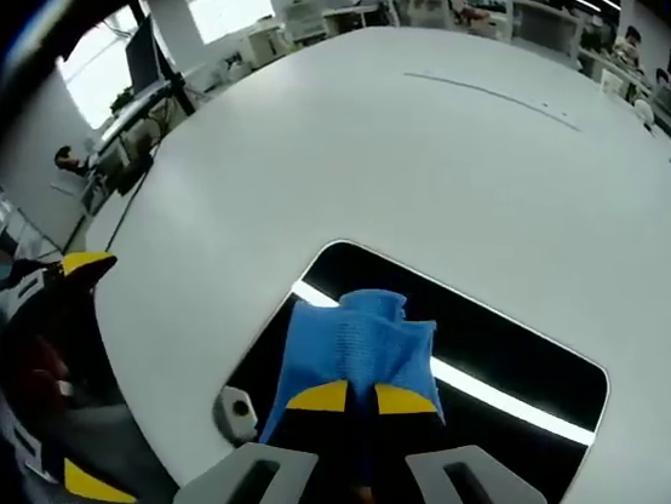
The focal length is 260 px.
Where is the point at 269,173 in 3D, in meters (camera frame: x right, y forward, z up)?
(-0.068, 0.249, 0.081)

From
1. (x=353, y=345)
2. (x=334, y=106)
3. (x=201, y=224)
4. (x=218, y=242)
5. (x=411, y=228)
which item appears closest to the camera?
(x=353, y=345)

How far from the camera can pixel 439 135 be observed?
23.1cm

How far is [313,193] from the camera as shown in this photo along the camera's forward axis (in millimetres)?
217

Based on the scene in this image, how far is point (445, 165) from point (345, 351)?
0.18 m

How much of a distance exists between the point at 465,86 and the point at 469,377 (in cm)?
39.1

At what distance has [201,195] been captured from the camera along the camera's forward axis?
0.26 metres

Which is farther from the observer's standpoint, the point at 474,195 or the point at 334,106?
the point at 334,106

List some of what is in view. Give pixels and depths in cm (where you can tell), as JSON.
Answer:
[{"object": "cloth", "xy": [356, 347], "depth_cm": 11.2}, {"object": "mirror", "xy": [498, 337]}]

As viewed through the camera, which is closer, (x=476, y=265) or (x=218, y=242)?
(x=476, y=265)

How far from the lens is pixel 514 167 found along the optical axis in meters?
0.19

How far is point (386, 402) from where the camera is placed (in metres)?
0.08

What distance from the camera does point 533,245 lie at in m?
0.15

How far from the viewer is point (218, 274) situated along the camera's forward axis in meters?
0.19

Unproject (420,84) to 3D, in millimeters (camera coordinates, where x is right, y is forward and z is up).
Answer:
(123, 310, 256)

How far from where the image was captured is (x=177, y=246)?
9.00 inches

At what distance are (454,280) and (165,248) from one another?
27.4cm

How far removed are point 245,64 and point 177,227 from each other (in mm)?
4697
